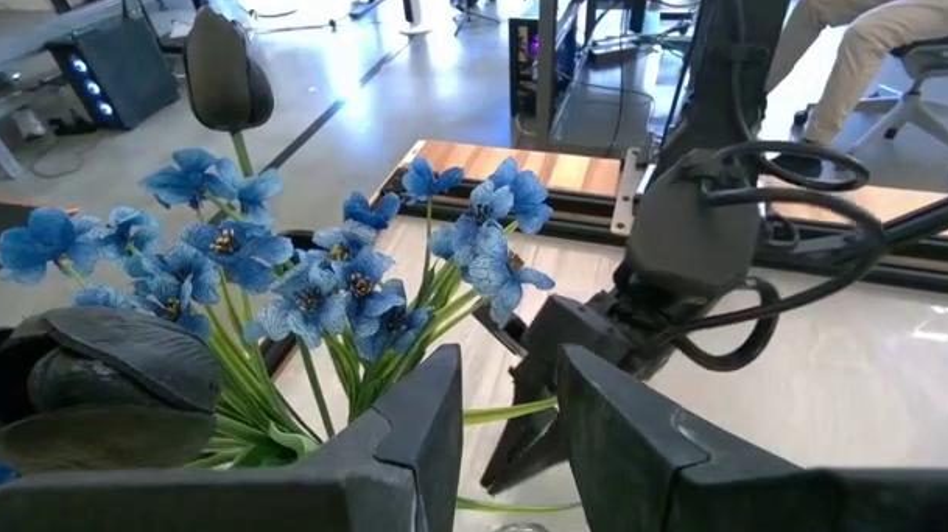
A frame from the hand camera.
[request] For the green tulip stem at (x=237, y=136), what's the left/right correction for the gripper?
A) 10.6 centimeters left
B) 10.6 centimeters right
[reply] A
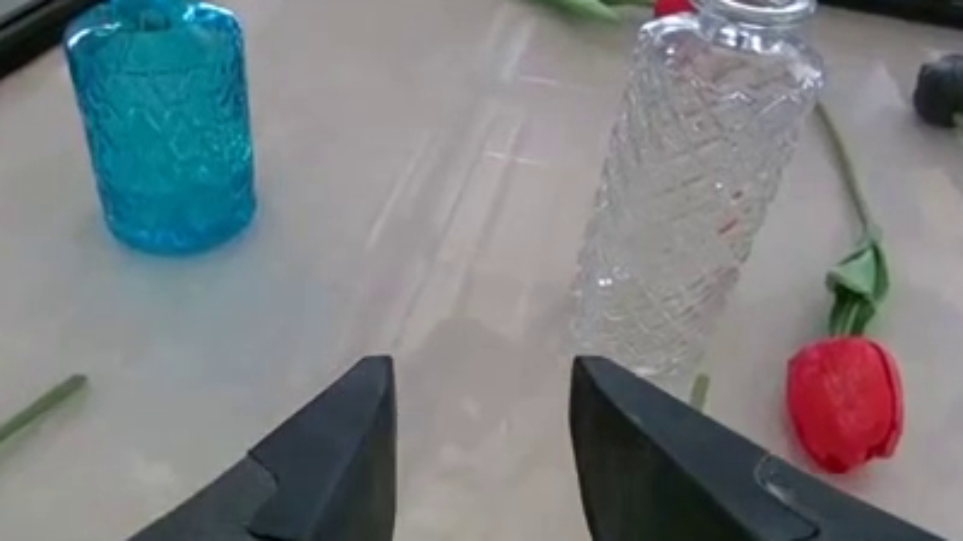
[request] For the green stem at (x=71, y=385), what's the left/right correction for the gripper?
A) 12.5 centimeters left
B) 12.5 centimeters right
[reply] A
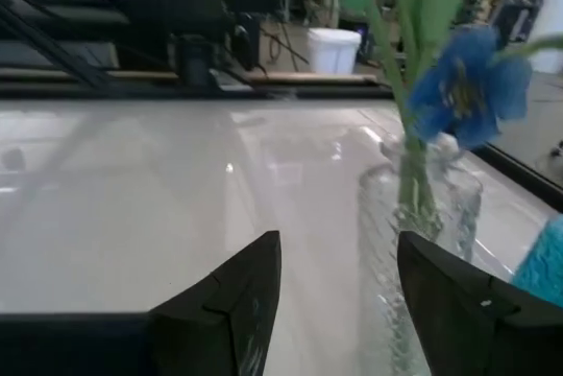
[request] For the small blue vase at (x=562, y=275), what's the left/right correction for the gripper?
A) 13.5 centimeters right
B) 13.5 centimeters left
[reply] A
